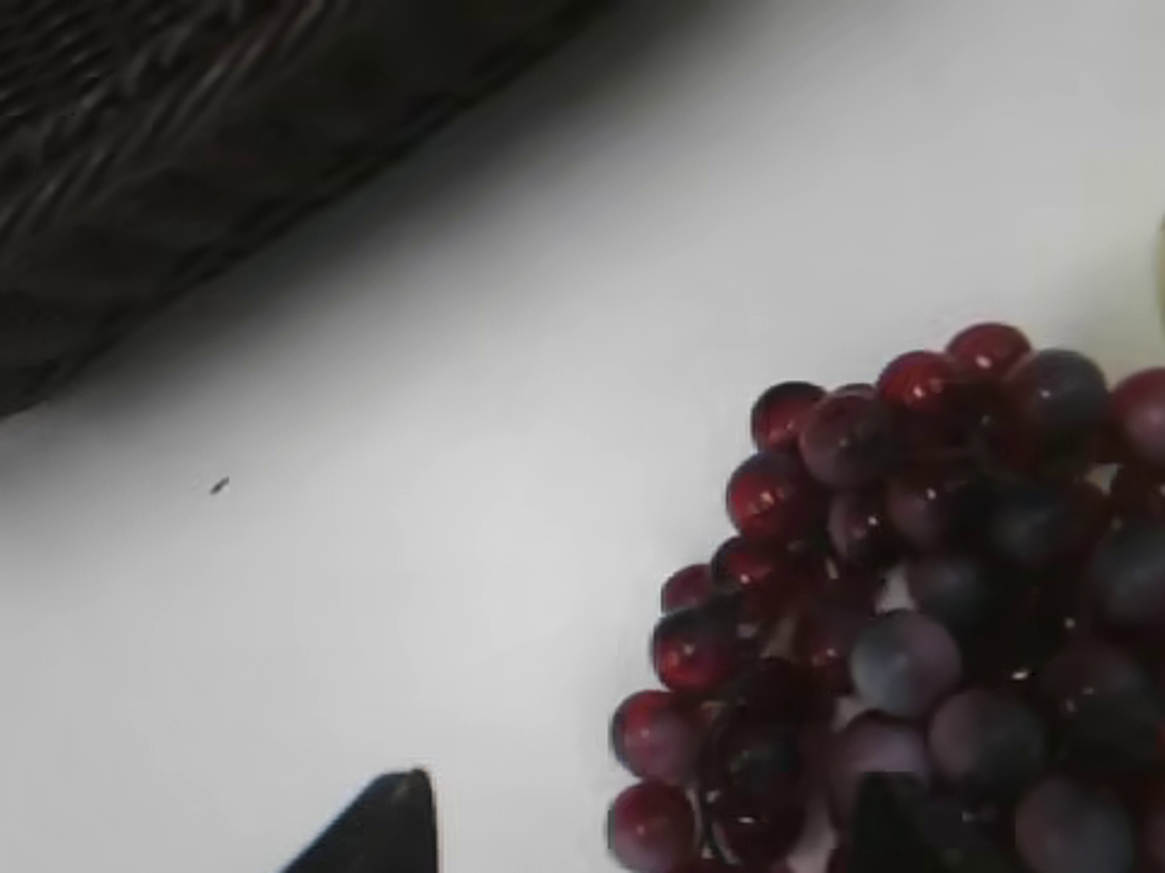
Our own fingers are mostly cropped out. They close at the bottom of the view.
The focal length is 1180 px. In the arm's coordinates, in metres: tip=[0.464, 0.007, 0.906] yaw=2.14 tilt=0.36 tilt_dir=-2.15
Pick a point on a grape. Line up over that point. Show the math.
Grape: at (978, 654)
Where the gripper would land: (728, 681)
Error right in the picture ~ 0.049 m
Error up in the picture ~ 0.009 m
Picture right, in the arm's axes = (cos(yaw), sin(yaw)) = (cos(2.14), sin(2.14)) = (-0.539, 0.842)
Picture up, in the arm's axes = (-sin(yaw), cos(yaw)) = (-0.842, -0.539)
Move = error right * picture right + error up * picture up = 0.049 * (-0.539, 0.842) + 0.009 * (-0.842, -0.539) = (-0.034, 0.036) m
New position = tip + move = (0.464, 0.007) + (-0.034, 0.036) = (0.430, 0.043) m
Length of the move = sqrt((-0.034)**2 + 0.036**2) = 0.050 m
Lined up already (within 0.02 m)? 0.050 >= 0.02, so no
